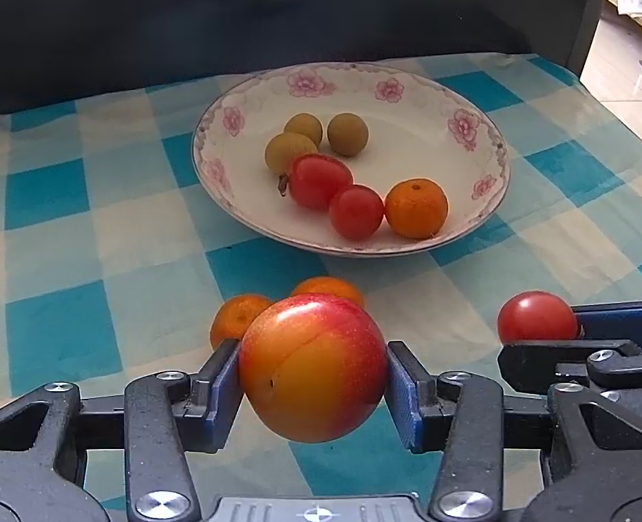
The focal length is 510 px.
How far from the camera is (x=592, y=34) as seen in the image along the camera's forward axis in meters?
0.438

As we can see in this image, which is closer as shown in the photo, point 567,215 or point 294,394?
point 294,394

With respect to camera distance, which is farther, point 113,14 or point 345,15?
point 345,15

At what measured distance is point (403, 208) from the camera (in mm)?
252

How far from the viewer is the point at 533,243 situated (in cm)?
27.8

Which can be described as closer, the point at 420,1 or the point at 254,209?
the point at 254,209

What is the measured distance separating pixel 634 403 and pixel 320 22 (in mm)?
355

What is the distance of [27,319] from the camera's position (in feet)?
0.731

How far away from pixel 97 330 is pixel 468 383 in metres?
0.183

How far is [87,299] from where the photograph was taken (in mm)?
236

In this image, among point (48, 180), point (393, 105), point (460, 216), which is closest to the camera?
point (460, 216)

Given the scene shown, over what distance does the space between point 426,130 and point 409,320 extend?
0.145 metres

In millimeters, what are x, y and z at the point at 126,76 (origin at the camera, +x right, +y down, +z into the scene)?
(-149, -139, 354)

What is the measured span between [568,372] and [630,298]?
0.151 meters

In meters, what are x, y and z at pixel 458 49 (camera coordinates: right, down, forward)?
(0.125, -0.189, 0.425)

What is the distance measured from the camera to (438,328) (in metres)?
0.241

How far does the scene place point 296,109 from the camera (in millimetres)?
336

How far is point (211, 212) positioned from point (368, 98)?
14.1cm

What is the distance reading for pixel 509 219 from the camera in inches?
11.46

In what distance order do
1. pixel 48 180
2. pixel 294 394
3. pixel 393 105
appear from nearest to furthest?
pixel 294 394 < pixel 48 180 < pixel 393 105

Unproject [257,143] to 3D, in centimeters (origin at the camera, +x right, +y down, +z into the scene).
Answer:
(-4.0, -7.3, 31.3)

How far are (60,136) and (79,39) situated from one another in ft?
0.239

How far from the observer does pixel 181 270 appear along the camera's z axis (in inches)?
10.05
